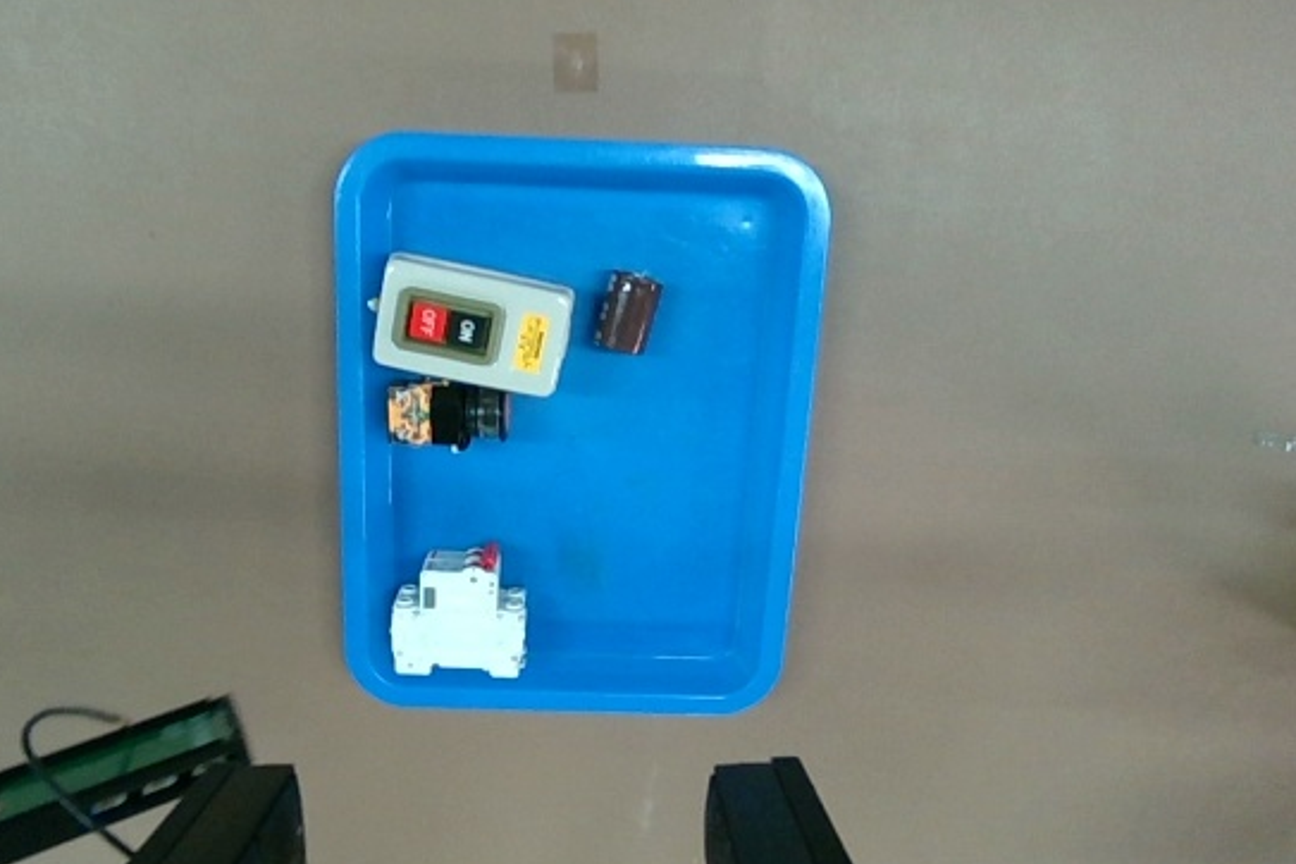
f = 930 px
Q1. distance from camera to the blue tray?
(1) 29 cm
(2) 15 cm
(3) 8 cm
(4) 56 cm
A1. 4

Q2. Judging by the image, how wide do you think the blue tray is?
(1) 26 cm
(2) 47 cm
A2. 1

